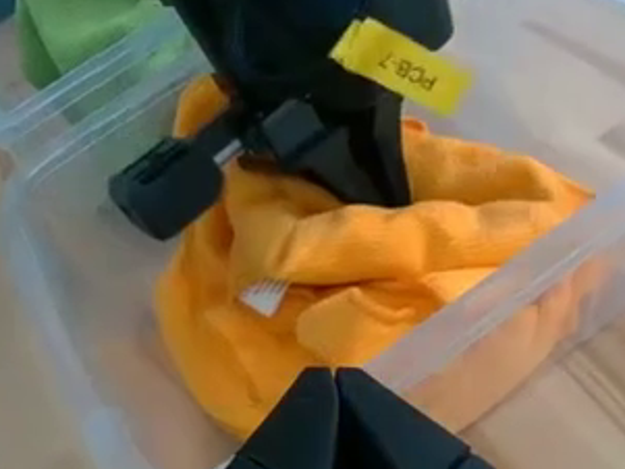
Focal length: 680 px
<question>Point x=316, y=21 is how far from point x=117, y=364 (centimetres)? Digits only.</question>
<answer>25.9</answer>
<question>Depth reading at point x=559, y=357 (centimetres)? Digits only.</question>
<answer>34.1</answer>
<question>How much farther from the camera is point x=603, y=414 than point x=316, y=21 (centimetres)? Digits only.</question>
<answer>9.4</answer>
